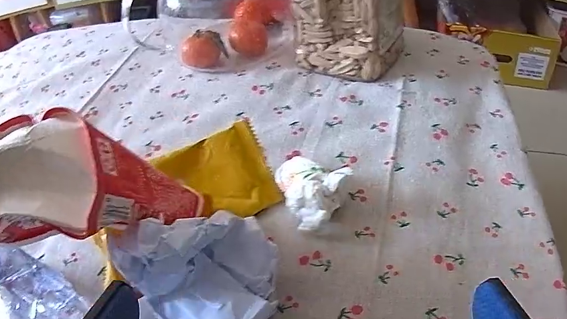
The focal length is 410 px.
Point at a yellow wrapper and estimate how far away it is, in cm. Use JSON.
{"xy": [228, 176], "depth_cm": 26.6}
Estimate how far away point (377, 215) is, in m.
0.257
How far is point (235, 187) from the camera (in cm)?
26.5
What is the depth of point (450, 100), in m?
0.332
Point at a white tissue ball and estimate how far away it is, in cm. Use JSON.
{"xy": [315, 189], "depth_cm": 24.3}
